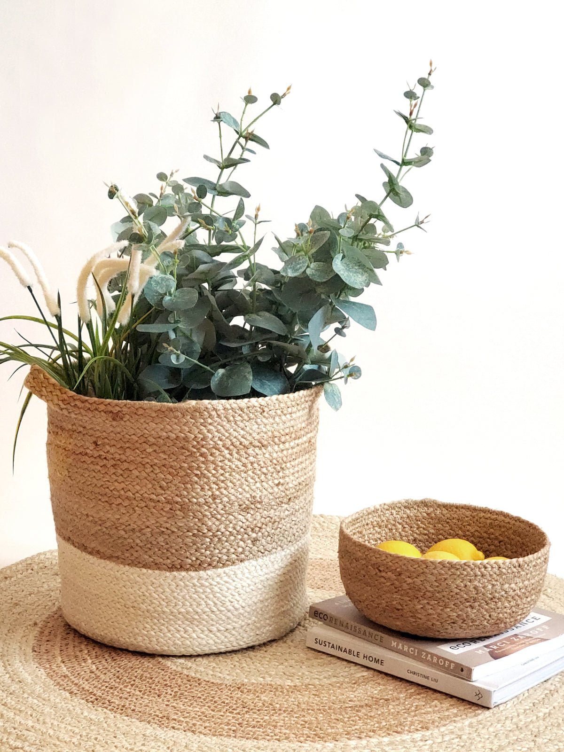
How broad is the jute basket at column 181, row 517, in cm? No need to be exact. Answer in a sentence. -> From the image, the width of the jute basket at column 181, row 517 is estimated at 28 centimeters.
distance camera the jute basket at column 181, row 517
Measure in cm. No need to be exact. Answer in a sentence. -> The jute basket at column 181, row 517 is at a depth of 142 centimeters.
